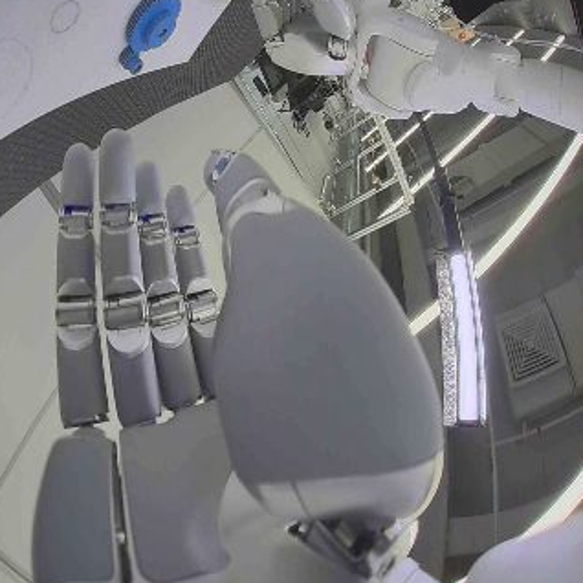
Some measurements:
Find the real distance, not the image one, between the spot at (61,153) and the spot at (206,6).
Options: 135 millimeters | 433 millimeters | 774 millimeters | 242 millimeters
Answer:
242 millimeters
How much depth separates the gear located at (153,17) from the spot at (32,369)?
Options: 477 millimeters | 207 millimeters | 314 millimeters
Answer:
477 millimeters
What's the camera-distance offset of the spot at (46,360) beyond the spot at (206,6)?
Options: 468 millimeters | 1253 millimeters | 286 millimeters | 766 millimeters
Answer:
468 millimeters
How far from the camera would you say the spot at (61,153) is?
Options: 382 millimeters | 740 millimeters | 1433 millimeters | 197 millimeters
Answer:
197 millimeters
